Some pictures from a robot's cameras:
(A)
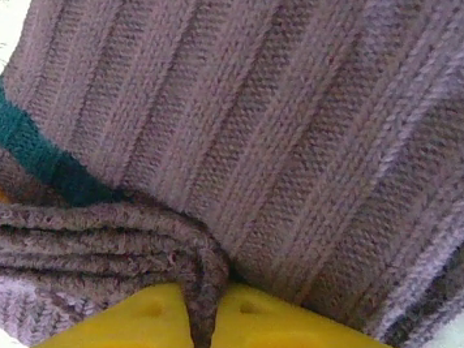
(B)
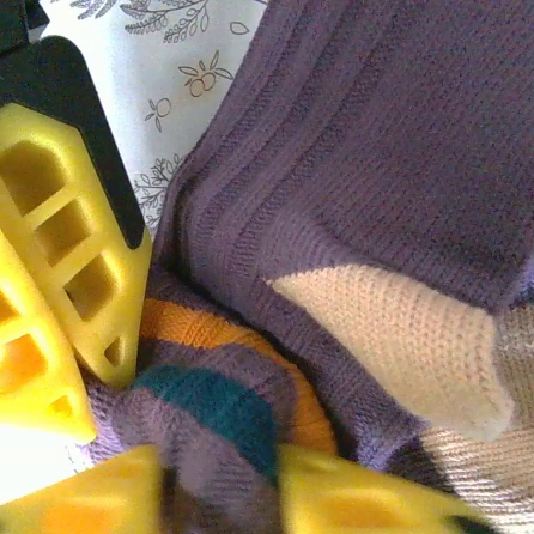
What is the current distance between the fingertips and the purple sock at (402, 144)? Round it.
About 7 cm straight-line.

